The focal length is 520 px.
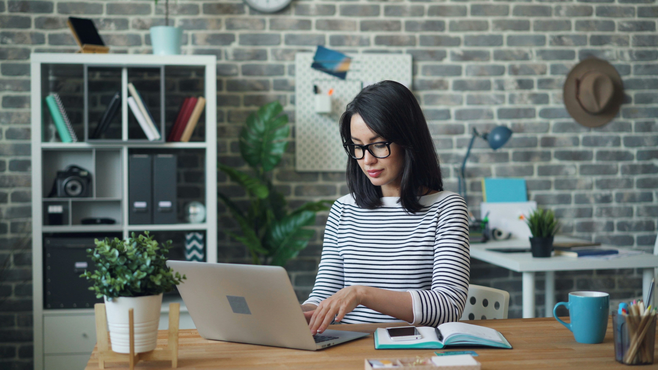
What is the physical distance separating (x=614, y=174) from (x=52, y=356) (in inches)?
132

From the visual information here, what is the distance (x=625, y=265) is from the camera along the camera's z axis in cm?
230

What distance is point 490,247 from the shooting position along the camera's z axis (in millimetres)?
2680

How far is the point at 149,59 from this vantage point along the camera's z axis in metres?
2.56

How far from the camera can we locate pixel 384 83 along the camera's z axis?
1523mm

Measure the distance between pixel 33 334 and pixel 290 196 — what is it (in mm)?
1486

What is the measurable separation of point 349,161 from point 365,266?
13.5 inches

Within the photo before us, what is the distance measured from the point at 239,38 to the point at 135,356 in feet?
7.74

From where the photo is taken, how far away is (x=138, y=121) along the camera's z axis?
2.62 m

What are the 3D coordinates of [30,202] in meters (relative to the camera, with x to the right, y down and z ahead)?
(-1.65, 0.10, 2.88)

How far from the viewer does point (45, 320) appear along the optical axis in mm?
2502

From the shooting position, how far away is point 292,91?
307 cm

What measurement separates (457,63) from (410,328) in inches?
92.4

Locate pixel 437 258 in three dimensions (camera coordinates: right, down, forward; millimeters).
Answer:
(297, 200, 1424)

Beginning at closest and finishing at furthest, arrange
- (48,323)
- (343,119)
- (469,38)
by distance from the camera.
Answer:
(343,119), (48,323), (469,38)

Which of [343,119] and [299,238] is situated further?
[299,238]

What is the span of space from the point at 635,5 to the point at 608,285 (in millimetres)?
1782

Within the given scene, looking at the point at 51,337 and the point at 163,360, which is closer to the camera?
the point at 163,360

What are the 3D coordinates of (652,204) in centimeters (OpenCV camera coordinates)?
(207, 13, 333)

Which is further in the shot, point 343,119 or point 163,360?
point 343,119

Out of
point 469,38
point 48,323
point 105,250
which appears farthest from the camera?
point 469,38

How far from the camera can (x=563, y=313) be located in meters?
3.27

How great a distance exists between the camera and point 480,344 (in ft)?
3.50
